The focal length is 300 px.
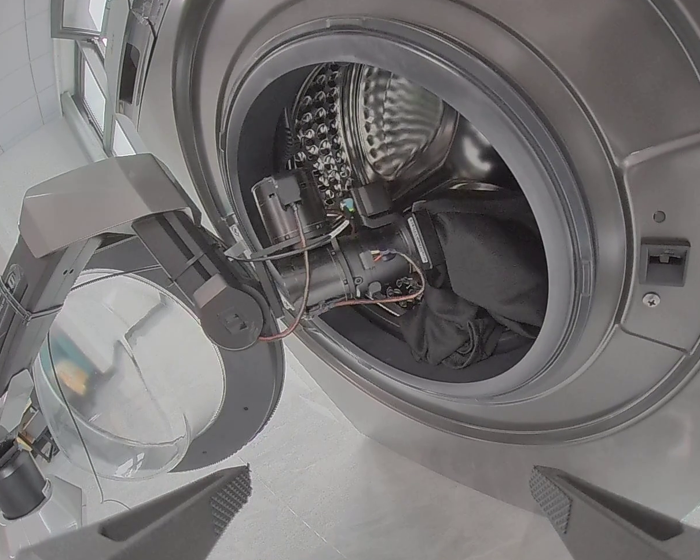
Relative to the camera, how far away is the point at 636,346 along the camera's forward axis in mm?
114

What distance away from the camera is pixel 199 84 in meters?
0.22

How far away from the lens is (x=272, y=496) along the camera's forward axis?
60.3cm

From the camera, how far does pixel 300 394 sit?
2.895 ft

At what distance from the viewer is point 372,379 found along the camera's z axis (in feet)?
1.24

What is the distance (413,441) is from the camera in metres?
0.43

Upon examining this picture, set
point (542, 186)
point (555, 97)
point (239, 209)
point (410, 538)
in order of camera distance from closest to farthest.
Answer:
point (555, 97) < point (542, 186) < point (239, 209) < point (410, 538)

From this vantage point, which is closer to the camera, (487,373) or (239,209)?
(487,373)

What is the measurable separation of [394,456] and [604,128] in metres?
0.64

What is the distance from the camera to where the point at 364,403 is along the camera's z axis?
0.45 meters

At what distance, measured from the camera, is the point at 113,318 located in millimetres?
310

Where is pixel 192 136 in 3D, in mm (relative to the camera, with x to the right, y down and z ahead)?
(-159, -146, 276)

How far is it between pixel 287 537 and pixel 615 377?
0.68 metres

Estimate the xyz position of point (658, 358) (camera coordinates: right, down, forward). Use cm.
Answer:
(16.1, 3.7, 10.5)

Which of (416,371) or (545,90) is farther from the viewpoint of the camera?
(416,371)

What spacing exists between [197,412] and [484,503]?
47.9 centimetres

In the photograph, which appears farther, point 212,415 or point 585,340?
point 212,415

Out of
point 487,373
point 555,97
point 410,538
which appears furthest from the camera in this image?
point 410,538

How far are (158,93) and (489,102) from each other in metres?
0.31

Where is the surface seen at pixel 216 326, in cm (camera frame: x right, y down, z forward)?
(-11.2, 3.6, 24.0)

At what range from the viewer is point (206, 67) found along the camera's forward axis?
0.20 meters

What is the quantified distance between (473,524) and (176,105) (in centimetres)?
68.7

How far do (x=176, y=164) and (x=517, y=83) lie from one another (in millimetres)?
365
